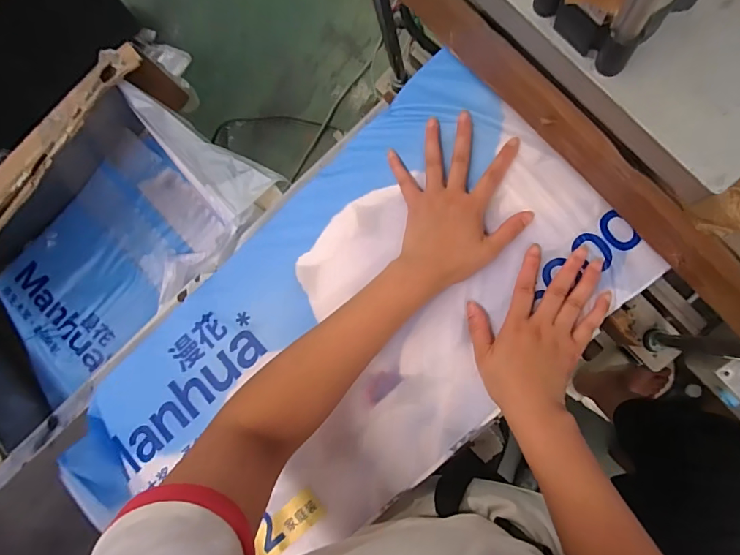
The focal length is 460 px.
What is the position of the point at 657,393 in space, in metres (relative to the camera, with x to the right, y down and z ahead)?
(0.719, 0.290, 1.093)

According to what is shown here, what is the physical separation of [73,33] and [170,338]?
62.91 inches

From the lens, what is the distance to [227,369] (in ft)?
1.636

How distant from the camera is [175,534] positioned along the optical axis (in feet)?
0.902

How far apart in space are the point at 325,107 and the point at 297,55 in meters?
0.216

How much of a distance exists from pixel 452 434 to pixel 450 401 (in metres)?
0.034

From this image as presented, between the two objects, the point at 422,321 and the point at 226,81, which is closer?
the point at 422,321

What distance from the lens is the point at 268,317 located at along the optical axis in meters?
0.507

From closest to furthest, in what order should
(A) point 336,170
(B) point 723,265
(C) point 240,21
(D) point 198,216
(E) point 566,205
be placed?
(B) point 723,265
(E) point 566,205
(A) point 336,170
(D) point 198,216
(C) point 240,21

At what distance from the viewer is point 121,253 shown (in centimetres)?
84.7

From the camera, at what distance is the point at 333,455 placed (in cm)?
46.4

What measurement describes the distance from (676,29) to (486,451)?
1.718ft

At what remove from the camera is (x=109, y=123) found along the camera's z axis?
0.847 m

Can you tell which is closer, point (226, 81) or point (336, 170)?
point (336, 170)

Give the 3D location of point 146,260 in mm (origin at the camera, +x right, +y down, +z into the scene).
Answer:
(-393, -28, 828)

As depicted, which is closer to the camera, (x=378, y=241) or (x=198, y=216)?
(x=378, y=241)

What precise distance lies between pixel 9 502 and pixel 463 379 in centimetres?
70.6

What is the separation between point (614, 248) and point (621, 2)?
280mm

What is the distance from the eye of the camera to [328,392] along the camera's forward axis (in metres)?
0.420

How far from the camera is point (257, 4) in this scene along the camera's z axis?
66.01 inches

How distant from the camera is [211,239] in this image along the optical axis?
2.603 feet

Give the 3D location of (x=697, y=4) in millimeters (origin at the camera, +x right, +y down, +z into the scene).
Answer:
(168, -139, 231)

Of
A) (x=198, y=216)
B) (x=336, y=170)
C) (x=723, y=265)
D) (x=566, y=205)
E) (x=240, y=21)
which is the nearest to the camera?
(x=723, y=265)
